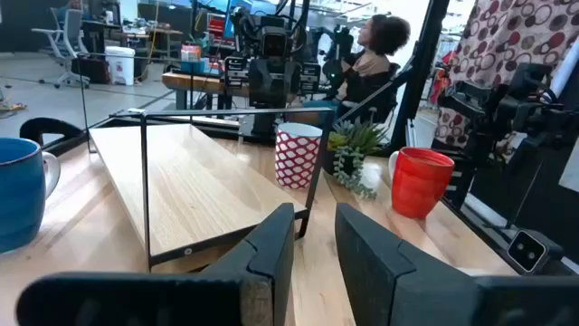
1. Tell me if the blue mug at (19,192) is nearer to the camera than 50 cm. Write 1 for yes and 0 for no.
1
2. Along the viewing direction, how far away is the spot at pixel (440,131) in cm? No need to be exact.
Somewhere near 276 cm.
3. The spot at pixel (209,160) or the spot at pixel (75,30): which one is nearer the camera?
The closer one is the spot at pixel (209,160).
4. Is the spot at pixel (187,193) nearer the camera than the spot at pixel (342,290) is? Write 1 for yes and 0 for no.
0
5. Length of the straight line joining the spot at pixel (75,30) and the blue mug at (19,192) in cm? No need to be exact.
Around 511 cm, point to point.
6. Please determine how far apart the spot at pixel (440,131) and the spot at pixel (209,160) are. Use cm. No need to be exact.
roughly 276 cm
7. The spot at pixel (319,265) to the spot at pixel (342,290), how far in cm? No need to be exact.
roughly 4 cm
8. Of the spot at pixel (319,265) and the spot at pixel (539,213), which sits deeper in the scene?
I'd go with the spot at pixel (539,213).
